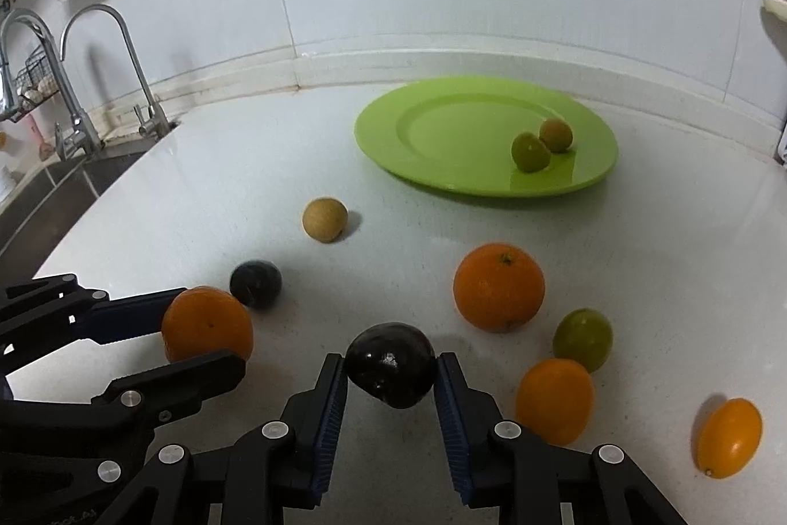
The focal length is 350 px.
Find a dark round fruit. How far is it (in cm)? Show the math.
Pixel: (389, 361)
Edges: (372, 395), (414, 328)
Span in pixels = √((414 − 372)² + (395 − 328)²) = 79 px
Physical span ≈ 2.5 cm
Depth = focal length × physical span / span in pixels = 350 × 2.5 / 79 = 11.1 cm
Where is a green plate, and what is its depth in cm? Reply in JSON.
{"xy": [443, 133], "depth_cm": 27.8}
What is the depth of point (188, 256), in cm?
21.7
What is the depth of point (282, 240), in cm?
21.5
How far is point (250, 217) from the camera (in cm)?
23.6
